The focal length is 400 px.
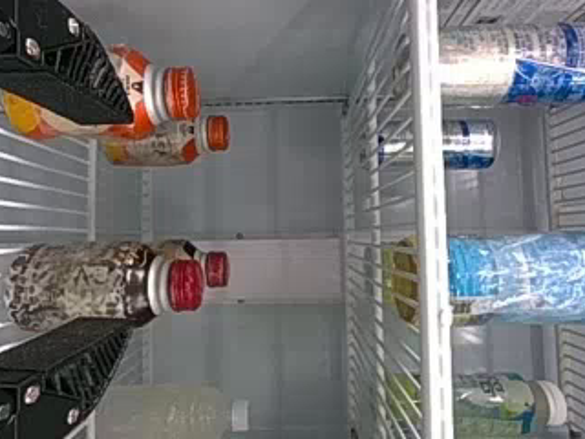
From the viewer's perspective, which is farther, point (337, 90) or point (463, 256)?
point (337, 90)

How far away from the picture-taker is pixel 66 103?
15.1 cm

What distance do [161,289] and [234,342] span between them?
319 mm

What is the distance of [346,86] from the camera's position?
507mm

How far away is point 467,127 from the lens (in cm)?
41.4

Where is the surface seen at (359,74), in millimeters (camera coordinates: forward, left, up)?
(454, -75, 165)

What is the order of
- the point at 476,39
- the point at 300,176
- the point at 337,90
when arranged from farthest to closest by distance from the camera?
the point at 300,176
the point at 337,90
the point at 476,39

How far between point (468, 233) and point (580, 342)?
0.633 feet

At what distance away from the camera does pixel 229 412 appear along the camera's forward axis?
16.36 inches

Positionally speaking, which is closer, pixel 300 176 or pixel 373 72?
pixel 373 72

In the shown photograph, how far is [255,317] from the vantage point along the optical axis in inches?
22.48

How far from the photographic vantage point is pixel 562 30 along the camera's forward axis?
0.863 feet

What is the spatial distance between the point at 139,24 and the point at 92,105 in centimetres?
23.5

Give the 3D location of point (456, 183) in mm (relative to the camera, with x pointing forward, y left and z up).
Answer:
(575, -232, 51)

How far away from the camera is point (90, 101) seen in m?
0.151

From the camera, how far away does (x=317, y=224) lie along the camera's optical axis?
1.870 ft

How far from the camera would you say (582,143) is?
50.4 cm

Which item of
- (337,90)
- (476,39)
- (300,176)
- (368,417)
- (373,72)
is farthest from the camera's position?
(300,176)

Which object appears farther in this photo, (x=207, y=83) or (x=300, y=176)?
(x=300, y=176)

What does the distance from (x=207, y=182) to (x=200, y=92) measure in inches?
5.05

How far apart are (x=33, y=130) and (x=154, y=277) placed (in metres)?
0.137

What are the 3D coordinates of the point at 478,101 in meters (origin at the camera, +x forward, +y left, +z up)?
(0.280, -0.128, 0.082)

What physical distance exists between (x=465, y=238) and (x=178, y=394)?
331 millimetres
